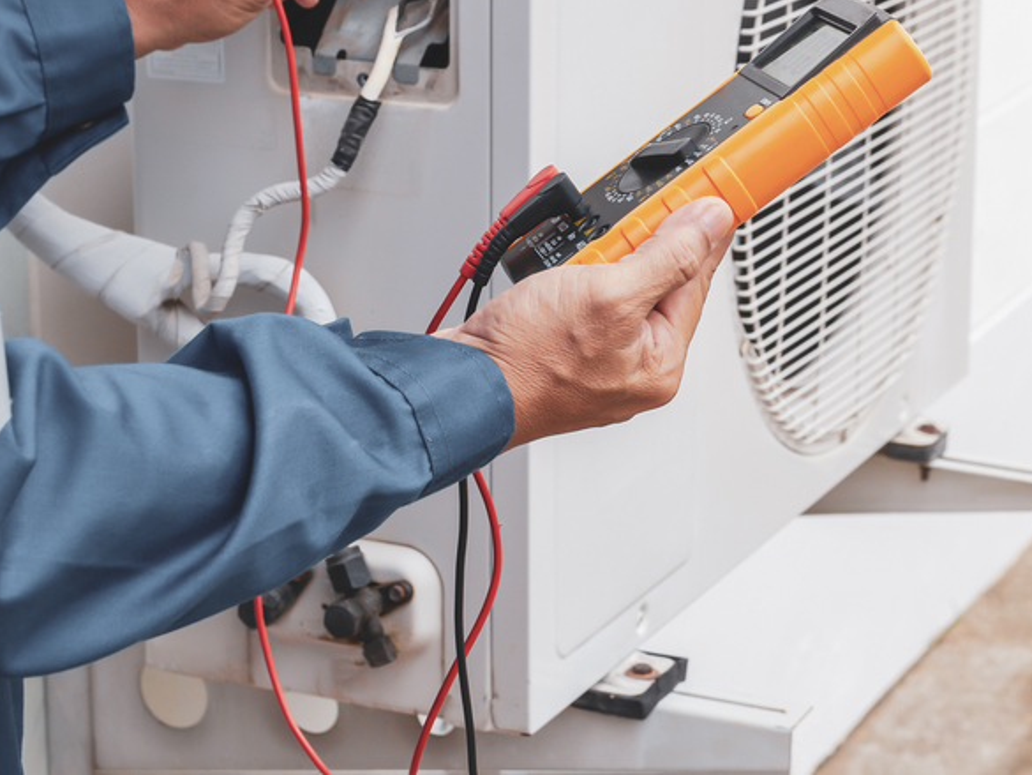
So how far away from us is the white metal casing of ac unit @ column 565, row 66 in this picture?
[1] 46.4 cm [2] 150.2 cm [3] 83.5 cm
[2] 150.2 cm
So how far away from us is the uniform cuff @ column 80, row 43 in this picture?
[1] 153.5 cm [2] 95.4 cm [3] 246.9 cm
[1] 153.5 cm
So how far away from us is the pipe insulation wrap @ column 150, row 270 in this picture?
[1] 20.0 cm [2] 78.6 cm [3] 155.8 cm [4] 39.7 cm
[3] 155.8 cm
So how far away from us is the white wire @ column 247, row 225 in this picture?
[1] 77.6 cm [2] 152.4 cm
[2] 152.4 cm
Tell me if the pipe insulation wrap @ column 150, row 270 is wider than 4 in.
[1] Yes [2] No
[2] No
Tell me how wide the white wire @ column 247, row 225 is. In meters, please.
0.014 m
